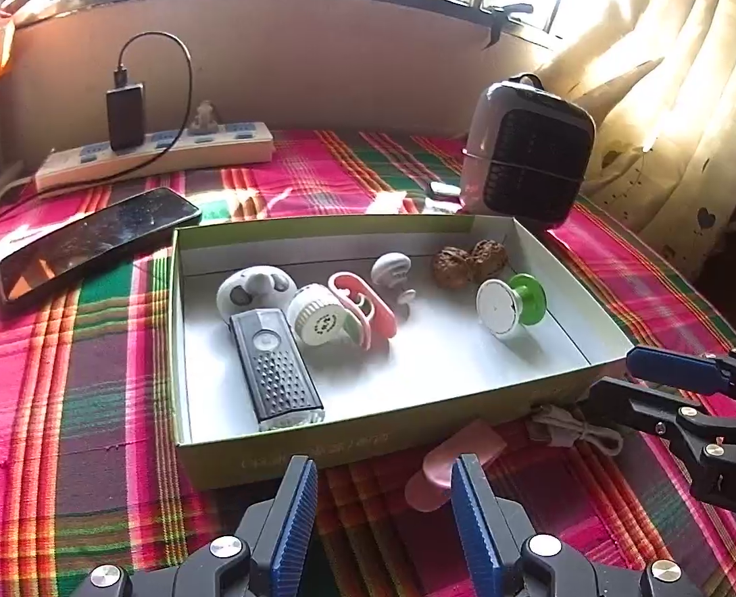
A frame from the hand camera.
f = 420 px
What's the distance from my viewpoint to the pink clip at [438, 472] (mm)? 143
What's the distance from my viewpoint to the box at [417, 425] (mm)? 160
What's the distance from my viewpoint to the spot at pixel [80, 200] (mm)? 319
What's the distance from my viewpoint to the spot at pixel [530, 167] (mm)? 333
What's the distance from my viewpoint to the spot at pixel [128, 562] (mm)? 114
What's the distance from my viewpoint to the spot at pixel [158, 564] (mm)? 117
